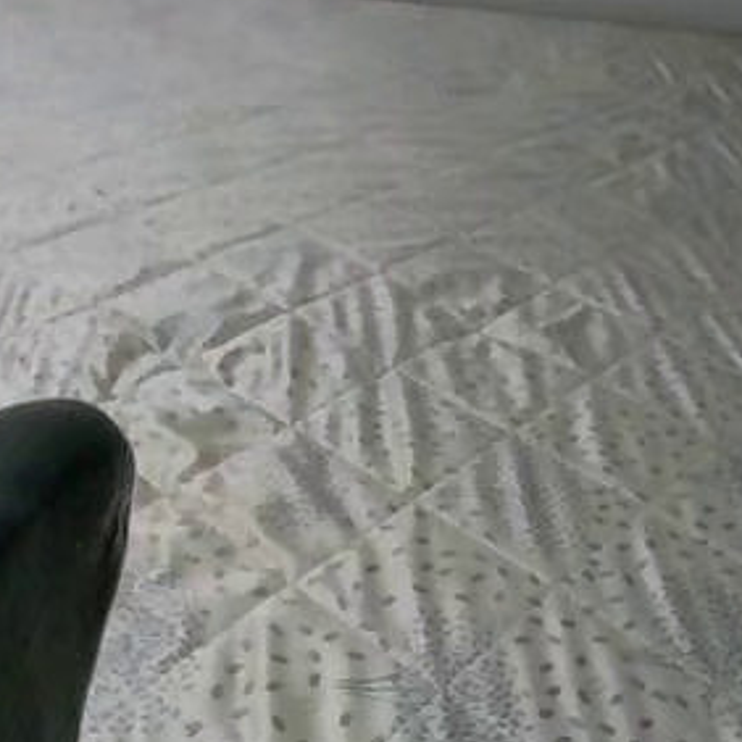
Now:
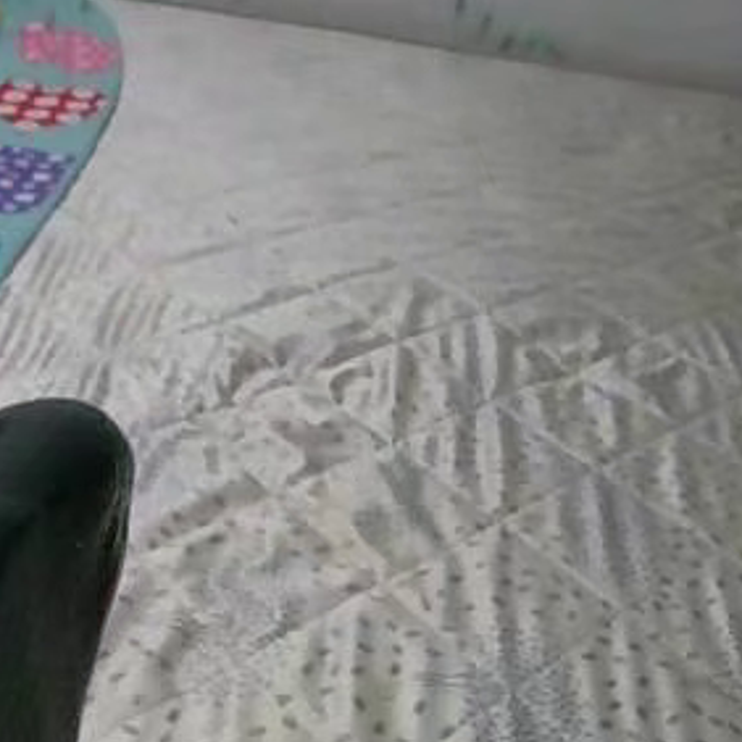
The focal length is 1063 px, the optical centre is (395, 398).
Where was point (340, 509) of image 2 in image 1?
[240, 504]
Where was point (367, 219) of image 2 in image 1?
[244, 180]
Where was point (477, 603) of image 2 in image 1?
[397, 595]
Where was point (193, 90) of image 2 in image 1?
[44, 52]
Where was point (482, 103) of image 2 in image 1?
[358, 48]
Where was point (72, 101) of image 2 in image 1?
out of view
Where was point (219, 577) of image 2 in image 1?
hidden
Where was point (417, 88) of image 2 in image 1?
[287, 35]
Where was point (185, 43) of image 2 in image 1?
[31, 1]
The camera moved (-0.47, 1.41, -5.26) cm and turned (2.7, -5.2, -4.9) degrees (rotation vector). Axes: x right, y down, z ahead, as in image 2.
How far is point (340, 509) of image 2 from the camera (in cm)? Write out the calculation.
Same point in image 1: (240, 504)
Lens distortion: small
Corrected for the turn = (240, 504) rotated by (-2.7, 5.2, 4.9) degrees = (326, 544)
Parallax in y = 544 − 509 = 35 px
Pixels from centre = 544 − 398 = 146 px
Depth = (focal length × move down − pixels from centre × move ahead) / parallax = (1063 × 1.41 − 146 × (-5.26)) / 35 = (1498.83 − (-767.96)) / 35 = 2266.79 / 35 = 64.8 cm
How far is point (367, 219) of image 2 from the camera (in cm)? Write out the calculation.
Same point in image 1: (244, 180)
Lens distortion: small
Corrected for the turn = (244, 180) rotated by (-2.7, 5.2, 4.9) degrees = (359, 225)
Parallax in x = 359 − 367 = -8 px, too small to triangulate
Estimated depth ≈ 98.8 cm
